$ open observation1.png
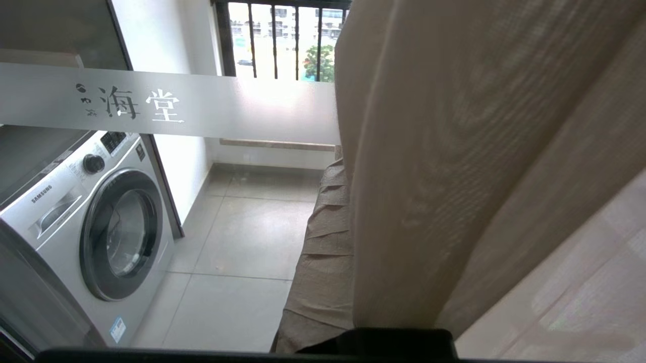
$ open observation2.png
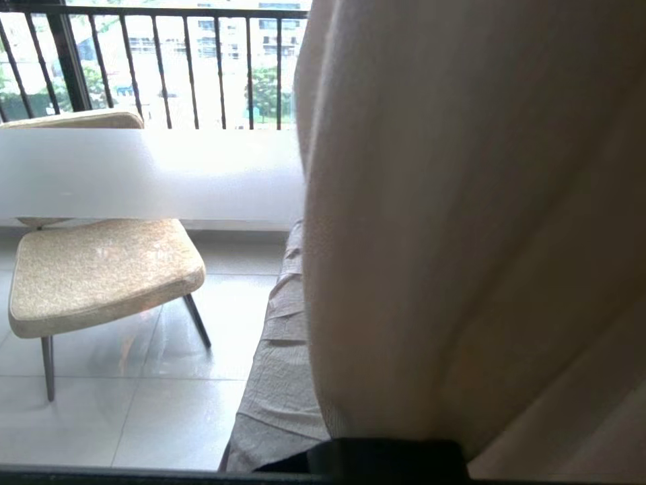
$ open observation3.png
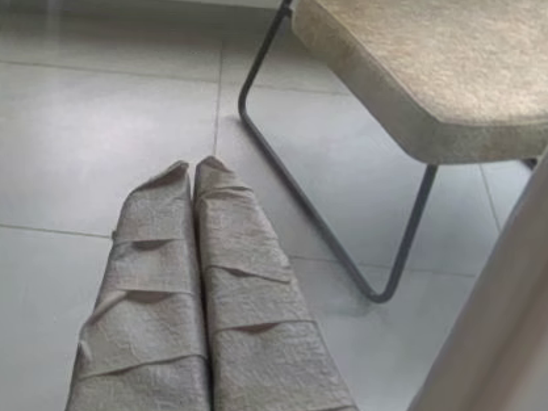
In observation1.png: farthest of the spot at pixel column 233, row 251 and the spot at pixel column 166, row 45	The spot at pixel column 233, row 251.
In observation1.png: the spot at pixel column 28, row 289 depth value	0.8 metres.
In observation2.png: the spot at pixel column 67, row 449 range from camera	1.3 metres.
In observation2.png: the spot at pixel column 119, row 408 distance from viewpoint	1.4 metres.
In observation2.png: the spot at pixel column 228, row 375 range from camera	1.5 metres.
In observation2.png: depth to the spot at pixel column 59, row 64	1.7 metres.
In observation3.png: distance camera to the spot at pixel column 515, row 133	1.4 metres.
